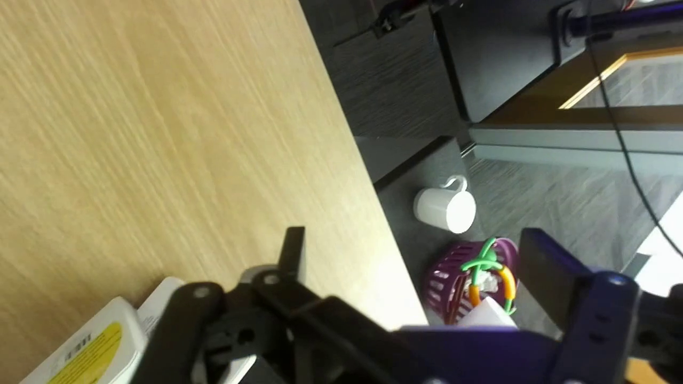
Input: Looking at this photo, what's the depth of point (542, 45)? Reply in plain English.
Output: I'd estimate 60.7 cm.
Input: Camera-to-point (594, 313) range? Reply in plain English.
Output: About 9.3 cm.
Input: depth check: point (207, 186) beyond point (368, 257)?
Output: No.
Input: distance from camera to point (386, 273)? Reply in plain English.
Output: The depth is 47.5 cm.
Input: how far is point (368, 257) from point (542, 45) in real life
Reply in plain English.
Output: Around 43.9 cm, point to point.
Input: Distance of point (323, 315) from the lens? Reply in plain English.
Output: Roughly 9.1 cm from the viewpoint.
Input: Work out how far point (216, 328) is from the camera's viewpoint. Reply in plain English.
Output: 10.1 cm or so.
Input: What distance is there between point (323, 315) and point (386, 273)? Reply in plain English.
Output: About 39.4 cm.
